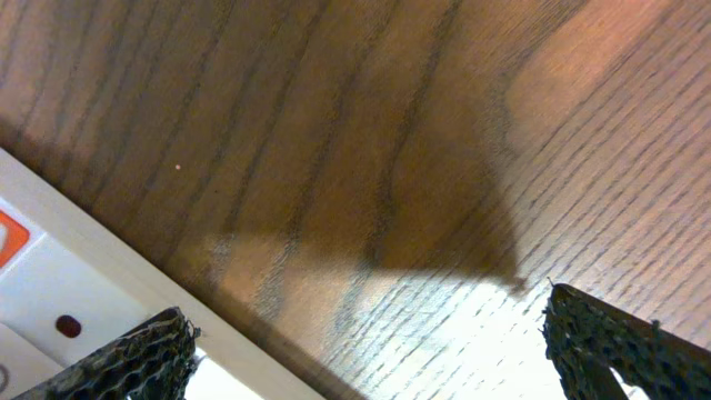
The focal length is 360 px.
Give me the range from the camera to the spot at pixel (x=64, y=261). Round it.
I'd say 9 centimetres.

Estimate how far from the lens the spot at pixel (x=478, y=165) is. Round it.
10 centimetres.

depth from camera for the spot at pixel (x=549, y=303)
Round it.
Around 10 centimetres.

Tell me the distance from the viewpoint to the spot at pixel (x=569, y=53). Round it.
Looks like 9 centimetres.

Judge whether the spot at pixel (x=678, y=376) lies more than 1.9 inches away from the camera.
Yes.

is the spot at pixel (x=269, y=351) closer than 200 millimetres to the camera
Yes.

